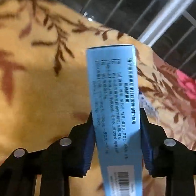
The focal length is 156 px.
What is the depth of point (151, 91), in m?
0.416
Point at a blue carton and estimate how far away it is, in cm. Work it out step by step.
Pixel: (114, 127)
Endpoints: (94, 129), (140, 126)
Apparent size = sqrt((140 - 94)^2 + (129 - 126)^2) = 46 px
Actual size ≈ 3.1 cm
Depth = focal length * actual size / apparent size = 156 * 3.1 / 46 = 10.5 cm
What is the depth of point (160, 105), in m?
0.401
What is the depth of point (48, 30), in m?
0.311
